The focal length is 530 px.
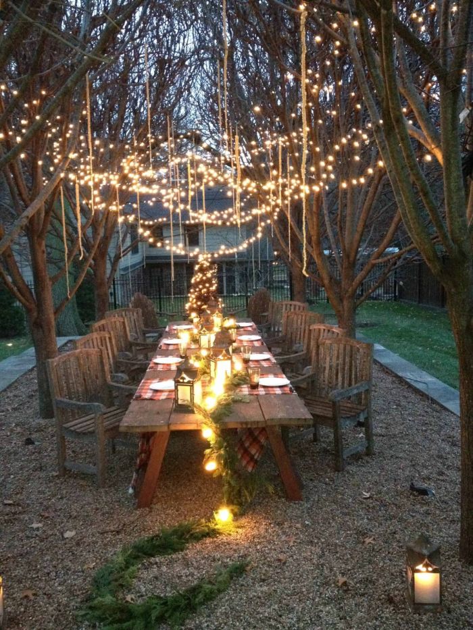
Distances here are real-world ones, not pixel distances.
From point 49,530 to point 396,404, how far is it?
15.3 ft

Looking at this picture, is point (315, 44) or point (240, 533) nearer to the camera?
point (240, 533)

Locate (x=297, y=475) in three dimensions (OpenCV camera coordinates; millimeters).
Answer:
(508, 1335, 4430)

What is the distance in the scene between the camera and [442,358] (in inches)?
386

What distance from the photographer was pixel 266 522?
152 inches

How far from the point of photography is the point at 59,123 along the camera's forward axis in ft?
24.4

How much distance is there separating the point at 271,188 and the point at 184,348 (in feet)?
9.99

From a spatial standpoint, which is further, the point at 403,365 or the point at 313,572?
the point at 403,365

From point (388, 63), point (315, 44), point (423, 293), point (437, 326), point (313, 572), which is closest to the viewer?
point (388, 63)

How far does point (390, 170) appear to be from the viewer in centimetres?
308

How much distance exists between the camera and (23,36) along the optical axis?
119 inches

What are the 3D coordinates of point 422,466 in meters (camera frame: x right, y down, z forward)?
(1.70, 1.39, 4.88)

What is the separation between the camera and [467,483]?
124 inches

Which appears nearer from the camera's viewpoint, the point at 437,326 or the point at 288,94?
the point at 288,94

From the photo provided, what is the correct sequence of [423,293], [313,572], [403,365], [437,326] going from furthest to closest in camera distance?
[423,293] → [437,326] → [403,365] → [313,572]

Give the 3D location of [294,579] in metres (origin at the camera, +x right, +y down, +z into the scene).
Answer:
(0.34, 1.55, 3.13)

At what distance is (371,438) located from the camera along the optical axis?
17.0 ft

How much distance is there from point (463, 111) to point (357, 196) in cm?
490

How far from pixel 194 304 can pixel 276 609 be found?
31.3 ft

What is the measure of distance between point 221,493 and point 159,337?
6648 mm

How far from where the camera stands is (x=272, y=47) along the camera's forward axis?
19.5ft

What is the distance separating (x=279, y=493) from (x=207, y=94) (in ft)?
27.8

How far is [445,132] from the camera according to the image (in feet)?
9.60
